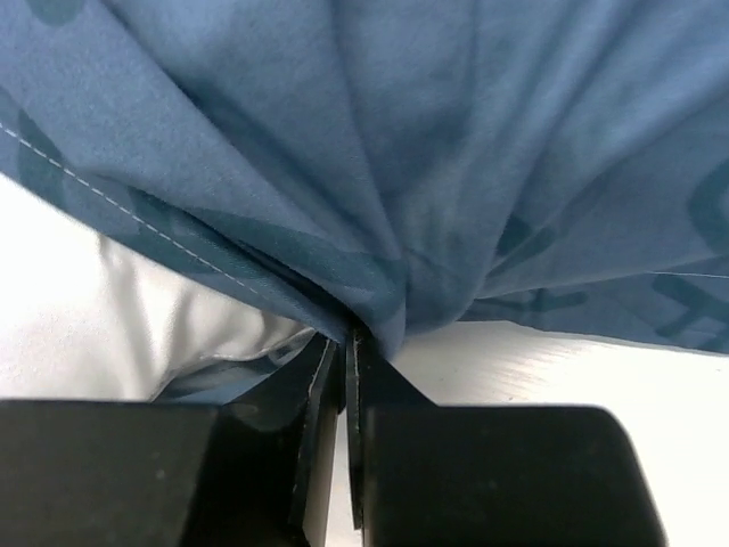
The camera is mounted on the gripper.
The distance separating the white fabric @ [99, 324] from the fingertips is 0.077 m.
